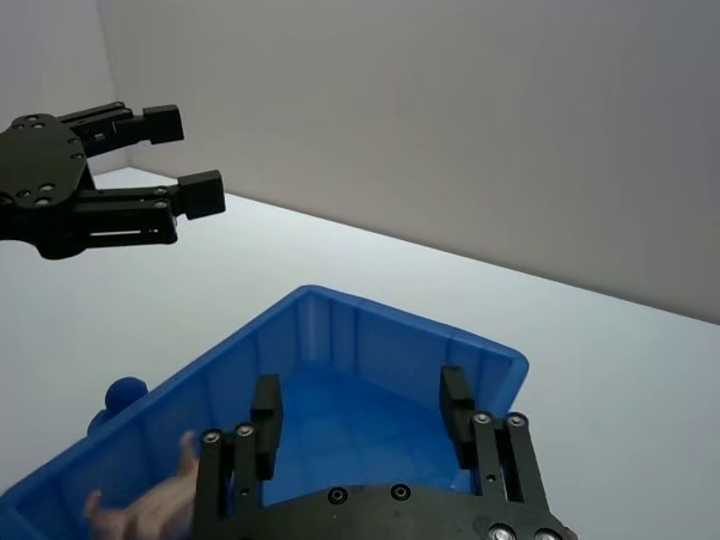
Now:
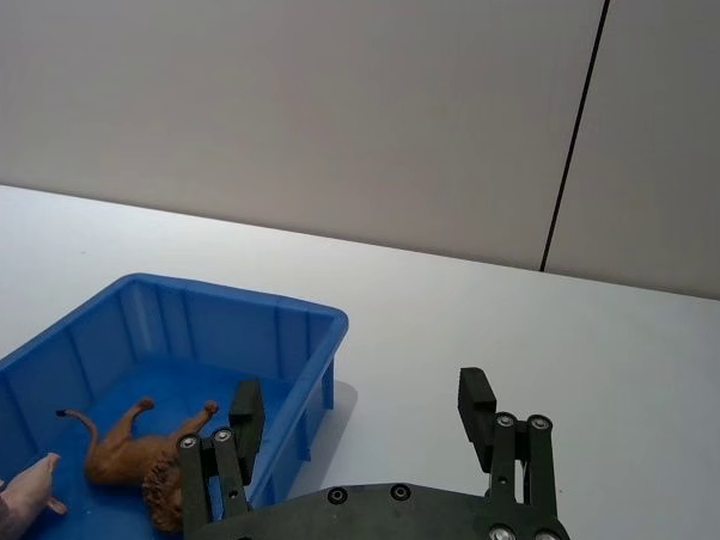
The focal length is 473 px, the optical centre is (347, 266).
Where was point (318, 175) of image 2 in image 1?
[483, 198]
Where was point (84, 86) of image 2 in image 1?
[266, 99]
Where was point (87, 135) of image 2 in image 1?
[262, 143]
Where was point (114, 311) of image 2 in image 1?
[290, 319]
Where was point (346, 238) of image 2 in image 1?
[503, 265]
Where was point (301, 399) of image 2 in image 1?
hidden
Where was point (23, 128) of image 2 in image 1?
[208, 134]
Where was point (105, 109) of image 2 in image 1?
[282, 120]
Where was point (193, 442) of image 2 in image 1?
on the gripper
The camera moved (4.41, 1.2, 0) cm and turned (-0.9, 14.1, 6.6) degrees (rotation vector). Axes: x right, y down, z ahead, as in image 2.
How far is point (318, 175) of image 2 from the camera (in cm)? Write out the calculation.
Match in image 1: (483, 198)
Lens distortion: small
Corrected for the turn = (483, 198) rotated by (0.9, -14.1, -6.6) degrees = (355, 185)
Disparity in x = 355 − 318 = 37 px
Pixels from centre = 355 − 347 = 8 px
Depth = (focal length × move right − pixels from centre × move ahead) ÷ disparity = (473 × 4.41 − 8 × 0) ÷ 37 = (2085.93 − 0) ÷ 37 = 2085.93 ÷ 37 = 56.4 cm
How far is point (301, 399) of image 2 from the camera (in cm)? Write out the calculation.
Match in image 1: hidden, so can't triangulate
Depth ≈ 25.0 cm
